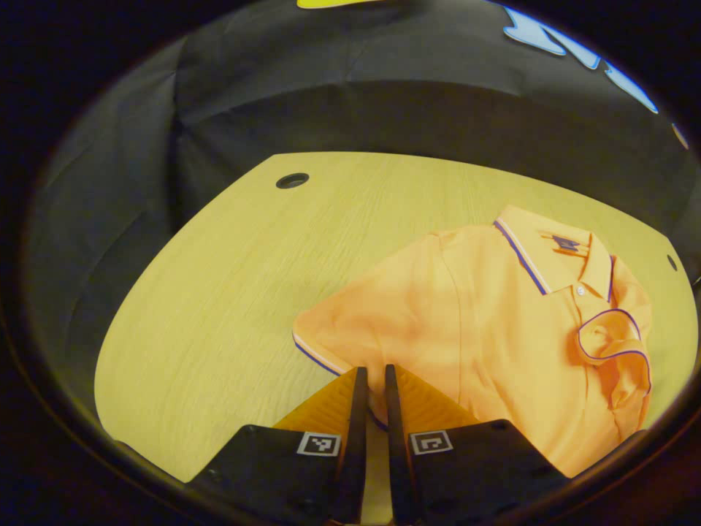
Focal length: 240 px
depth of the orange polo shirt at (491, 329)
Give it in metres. It's 0.152 metres away.
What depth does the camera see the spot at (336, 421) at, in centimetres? 8.1 centimetres or so.
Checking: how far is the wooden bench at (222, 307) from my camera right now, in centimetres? The depth is 20.5 centimetres.
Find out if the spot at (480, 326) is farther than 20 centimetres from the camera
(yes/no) No
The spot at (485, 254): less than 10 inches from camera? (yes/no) Yes
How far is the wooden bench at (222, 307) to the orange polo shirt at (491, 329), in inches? Estimated: 9.6 inches.
